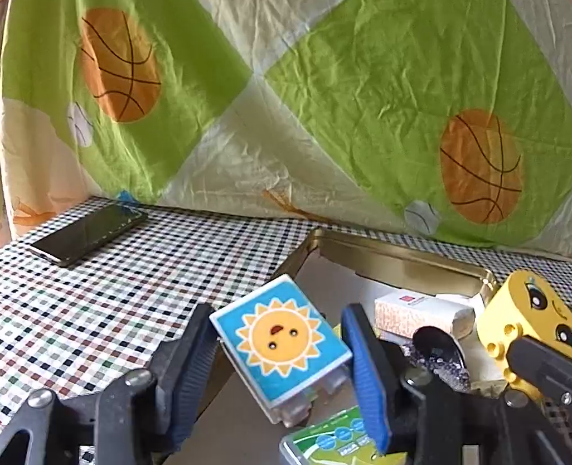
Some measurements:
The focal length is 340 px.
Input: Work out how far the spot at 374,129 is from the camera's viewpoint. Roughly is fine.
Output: About 405 mm from the camera.
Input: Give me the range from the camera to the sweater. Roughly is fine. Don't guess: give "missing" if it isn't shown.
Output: missing
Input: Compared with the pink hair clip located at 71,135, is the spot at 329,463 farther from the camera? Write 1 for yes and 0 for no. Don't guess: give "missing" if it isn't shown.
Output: missing
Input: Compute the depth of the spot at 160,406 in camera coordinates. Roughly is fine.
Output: Its depth is about 72 mm.
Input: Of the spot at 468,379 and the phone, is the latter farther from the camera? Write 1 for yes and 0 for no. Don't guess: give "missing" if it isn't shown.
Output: 1
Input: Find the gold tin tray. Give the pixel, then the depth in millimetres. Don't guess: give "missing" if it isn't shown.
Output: 400,258, 335 mm
